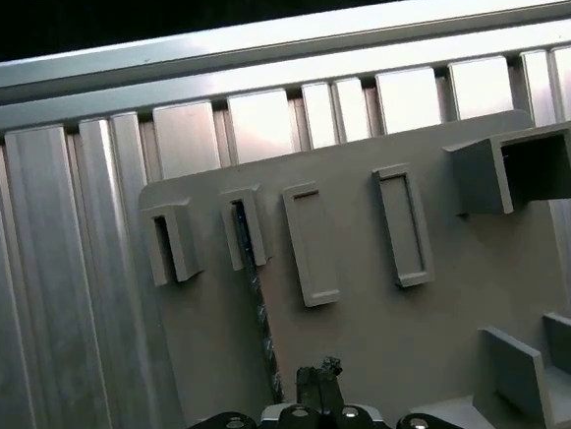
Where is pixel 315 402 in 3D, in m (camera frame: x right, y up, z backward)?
(0.010, -0.060, -0.122)

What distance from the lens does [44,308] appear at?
0.666 feet

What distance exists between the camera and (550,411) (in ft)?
0.533

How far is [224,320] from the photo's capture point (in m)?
0.199

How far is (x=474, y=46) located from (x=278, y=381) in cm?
20.2

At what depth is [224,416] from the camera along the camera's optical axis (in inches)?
4.17

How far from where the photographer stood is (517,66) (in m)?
0.208

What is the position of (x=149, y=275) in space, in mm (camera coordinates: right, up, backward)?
(-71, -32, -203)

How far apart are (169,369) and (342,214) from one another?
0.122 m

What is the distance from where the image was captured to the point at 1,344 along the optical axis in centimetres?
20.3

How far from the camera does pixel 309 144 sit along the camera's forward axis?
206mm

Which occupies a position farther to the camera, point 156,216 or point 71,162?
point 71,162

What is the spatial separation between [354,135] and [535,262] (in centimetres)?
11.5

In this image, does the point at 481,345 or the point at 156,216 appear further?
the point at 481,345

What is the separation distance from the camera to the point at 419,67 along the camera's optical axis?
0.206 metres

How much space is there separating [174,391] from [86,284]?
0.237 ft

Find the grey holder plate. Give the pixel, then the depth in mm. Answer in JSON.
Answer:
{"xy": [397, 337], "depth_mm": 200}
